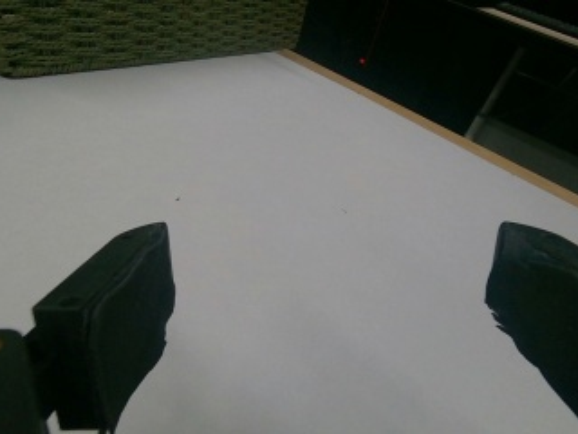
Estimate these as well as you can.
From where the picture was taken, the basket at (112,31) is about 34.3 centimetres away.
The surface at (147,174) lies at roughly 25.2 centimetres from the camera.
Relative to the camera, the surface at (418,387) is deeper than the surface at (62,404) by 11.8 centimetres.
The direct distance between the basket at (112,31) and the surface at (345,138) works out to 22.7 centimetres.
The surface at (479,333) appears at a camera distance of 21.9 centimetres.
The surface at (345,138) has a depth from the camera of 37.3 centimetres.
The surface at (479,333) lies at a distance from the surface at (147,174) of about 22.1 centimetres.
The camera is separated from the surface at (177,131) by 30.5 centimetres.
